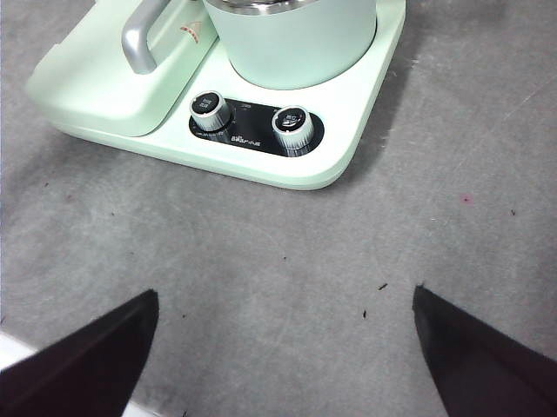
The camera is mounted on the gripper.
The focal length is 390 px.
closer: the surface at column 145, row 345 or the surface at column 346, row 334: surface at column 145, row 345
the steamer near column 291, row 43 range from camera (centimetres): 32.8
nearer to lens (the surface at column 97, row 115 / the surface at column 62, row 201): surface at column 97, row 115
